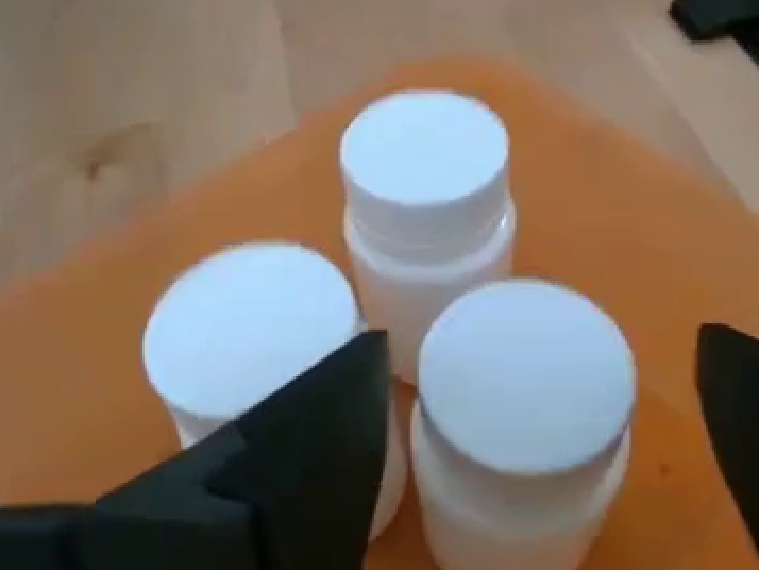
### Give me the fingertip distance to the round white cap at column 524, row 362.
Something like 0.4 cm.

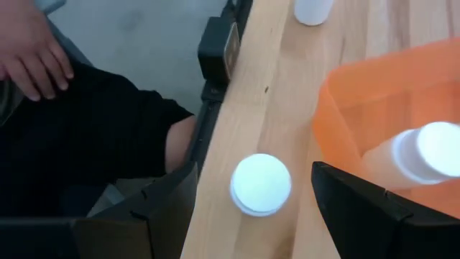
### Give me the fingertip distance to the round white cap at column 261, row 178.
Something like 3.2 cm.

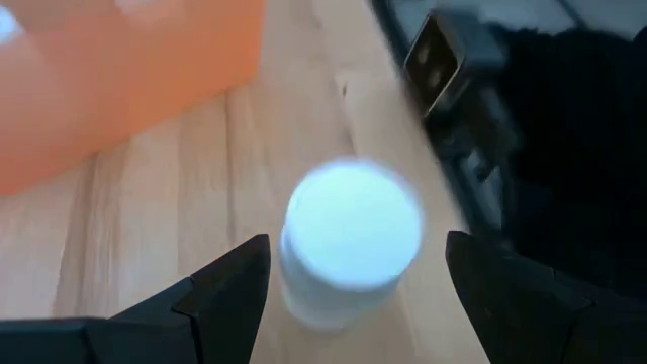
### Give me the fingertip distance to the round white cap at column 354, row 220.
Something like 2.8 cm.

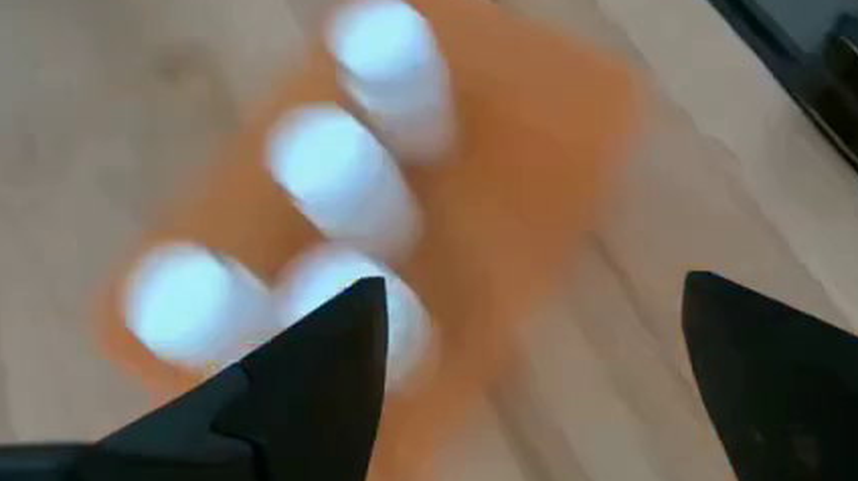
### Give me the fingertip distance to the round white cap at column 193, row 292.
Something like 14.4 cm.

